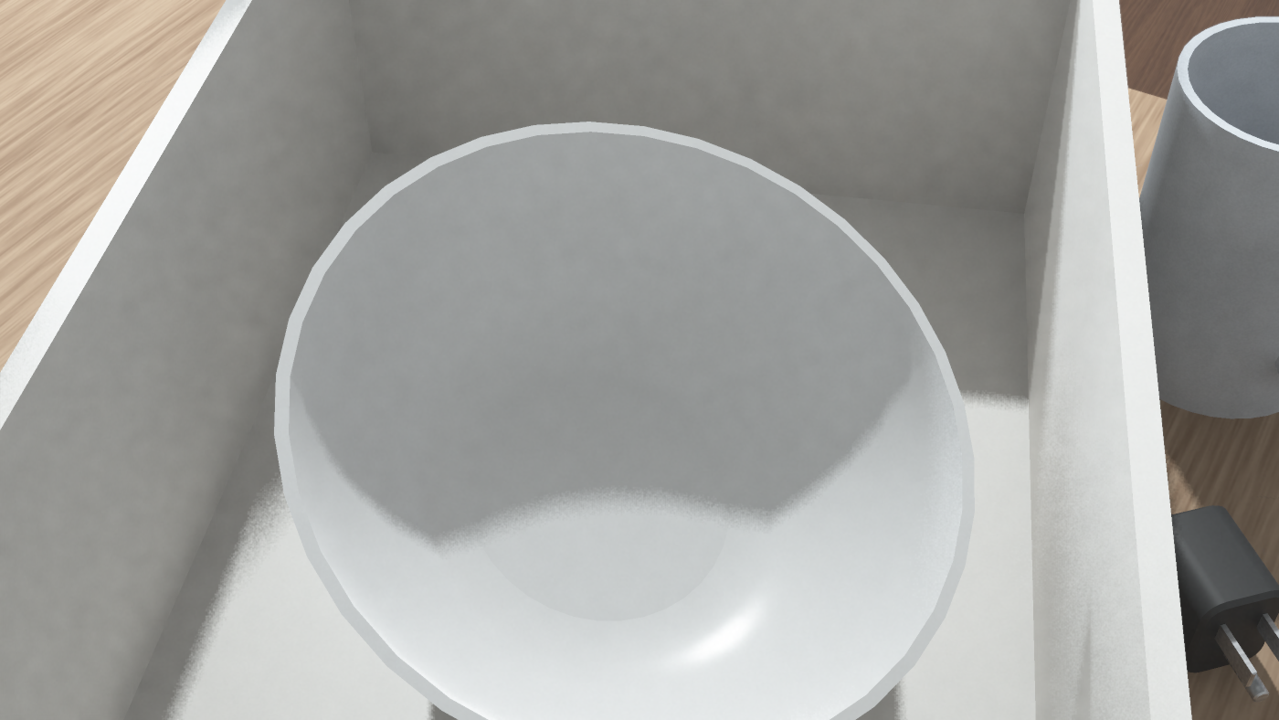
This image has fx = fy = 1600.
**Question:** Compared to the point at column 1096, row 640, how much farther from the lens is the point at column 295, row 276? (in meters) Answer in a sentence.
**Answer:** The distance from the camera to the point at column 295, row 276 exceeds that to the point at column 1096, row 640 by 0.177 metres.

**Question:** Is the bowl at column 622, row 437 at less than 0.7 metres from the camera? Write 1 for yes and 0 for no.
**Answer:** 1

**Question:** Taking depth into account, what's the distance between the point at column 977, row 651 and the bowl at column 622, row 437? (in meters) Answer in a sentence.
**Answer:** Taking depth into account, the point at column 977, row 651 and the bowl at column 622, row 437 are 0.126 metres apart.

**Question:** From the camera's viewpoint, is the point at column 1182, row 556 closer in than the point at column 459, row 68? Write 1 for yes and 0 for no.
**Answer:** 1

